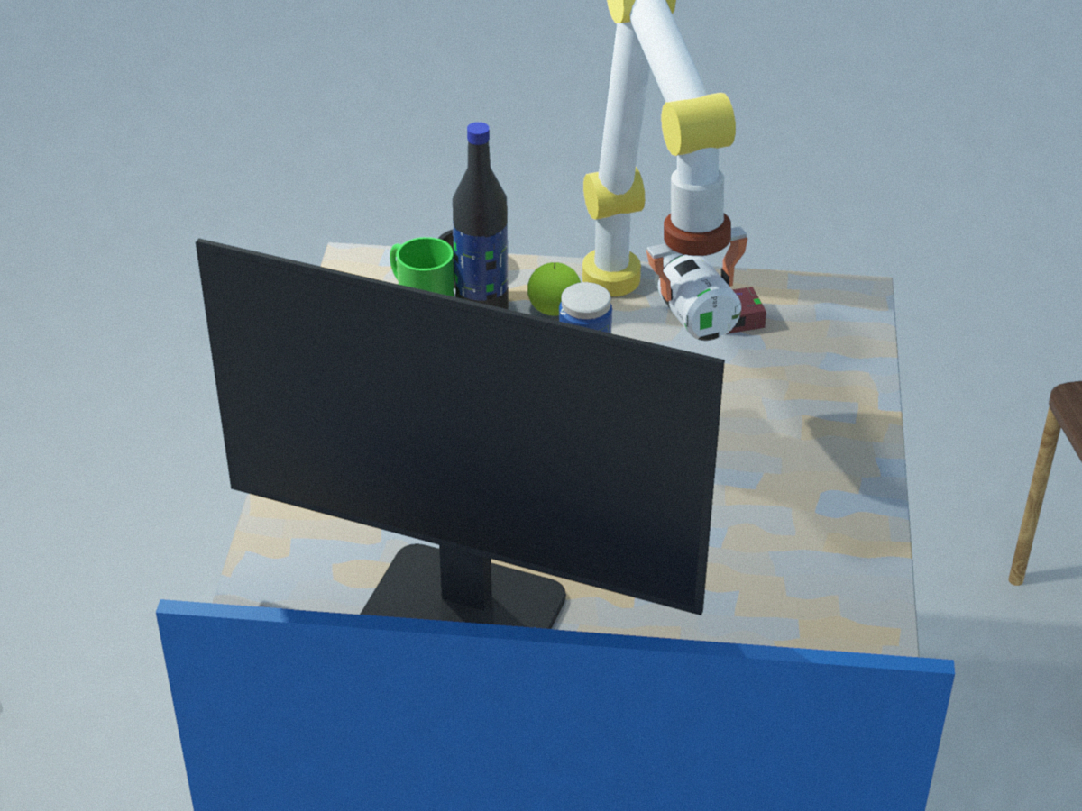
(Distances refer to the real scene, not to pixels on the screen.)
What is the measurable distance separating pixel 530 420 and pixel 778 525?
0.496 m

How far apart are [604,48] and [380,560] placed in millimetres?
2941

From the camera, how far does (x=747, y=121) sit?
470.5 centimetres

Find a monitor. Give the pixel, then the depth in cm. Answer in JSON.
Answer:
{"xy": [466, 438], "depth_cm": 203.5}

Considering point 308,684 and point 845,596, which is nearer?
point 308,684

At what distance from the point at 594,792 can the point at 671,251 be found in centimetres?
66.6

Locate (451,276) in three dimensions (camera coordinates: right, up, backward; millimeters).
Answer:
(-126, 182, -2626)

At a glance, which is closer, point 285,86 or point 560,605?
point 560,605

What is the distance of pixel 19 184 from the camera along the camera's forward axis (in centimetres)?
448.1

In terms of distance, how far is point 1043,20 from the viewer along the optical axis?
510.2cm

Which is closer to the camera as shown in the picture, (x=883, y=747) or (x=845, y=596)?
(x=883, y=747)

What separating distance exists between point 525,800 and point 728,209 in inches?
96.47

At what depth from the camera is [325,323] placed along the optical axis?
2.004 m

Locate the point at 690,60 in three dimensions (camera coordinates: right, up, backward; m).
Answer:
(0.182, 0.420, -2.268)

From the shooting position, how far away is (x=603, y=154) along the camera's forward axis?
256.3 centimetres

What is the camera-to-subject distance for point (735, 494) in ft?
7.842

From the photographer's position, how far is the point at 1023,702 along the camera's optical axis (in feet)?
10.693

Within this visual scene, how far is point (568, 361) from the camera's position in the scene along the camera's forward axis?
75.31 inches
